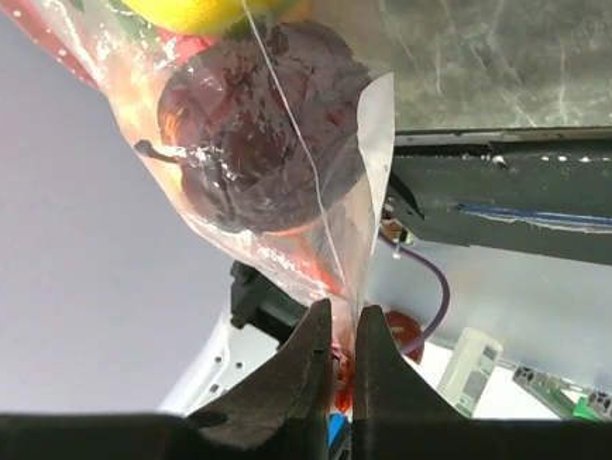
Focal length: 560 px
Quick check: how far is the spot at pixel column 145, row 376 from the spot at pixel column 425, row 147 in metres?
0.530 meters

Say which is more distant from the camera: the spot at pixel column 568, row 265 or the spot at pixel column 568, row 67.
the spot at pixel column 568, row 265

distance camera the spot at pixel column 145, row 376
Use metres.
0.749 meters

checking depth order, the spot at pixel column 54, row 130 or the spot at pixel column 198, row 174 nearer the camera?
the spot at pixel column 198, row 174

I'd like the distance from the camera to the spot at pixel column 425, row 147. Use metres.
0.385 meters

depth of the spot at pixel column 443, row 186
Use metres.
0.414 meters

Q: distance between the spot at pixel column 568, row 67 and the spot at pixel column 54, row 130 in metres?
0.582 meters

